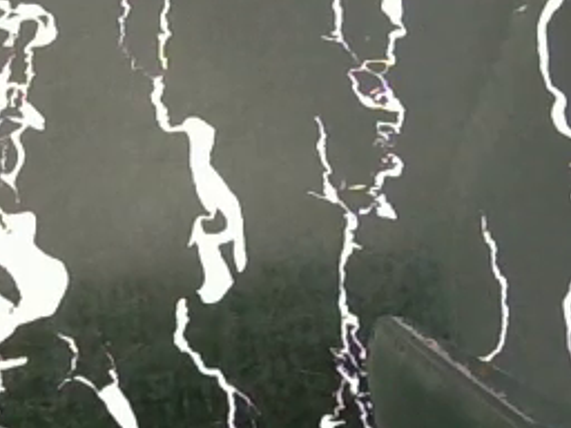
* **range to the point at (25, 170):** 9.0 inches
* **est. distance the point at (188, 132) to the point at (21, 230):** 2.0 inches
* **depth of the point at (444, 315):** 8.5 inches
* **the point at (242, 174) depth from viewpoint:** 9.1 inches
